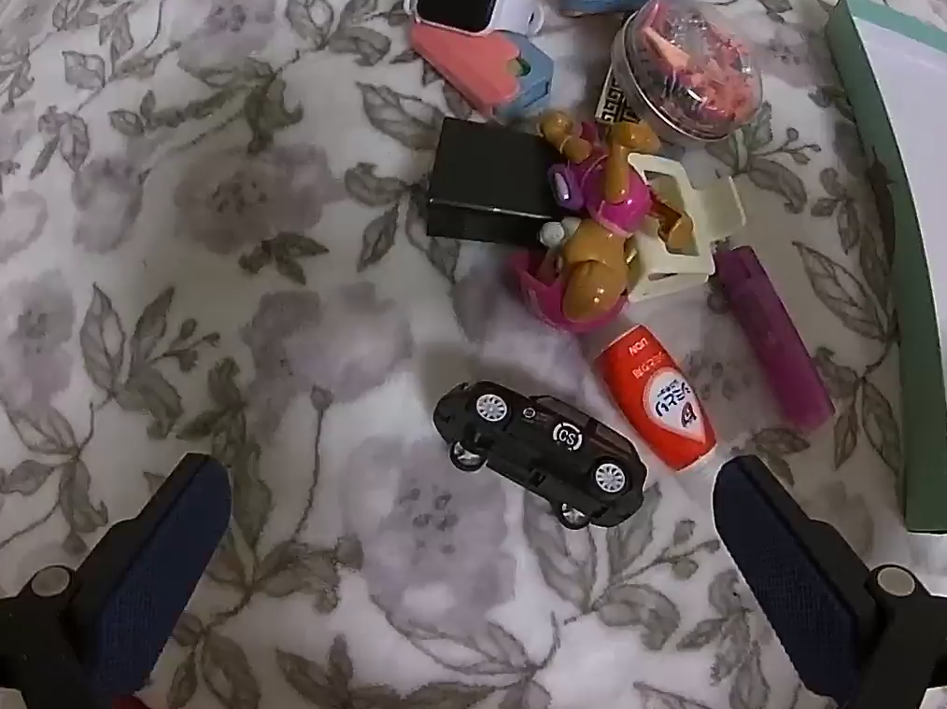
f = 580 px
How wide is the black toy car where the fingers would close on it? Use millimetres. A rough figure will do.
32
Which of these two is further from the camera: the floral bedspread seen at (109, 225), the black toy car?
floral bedspread
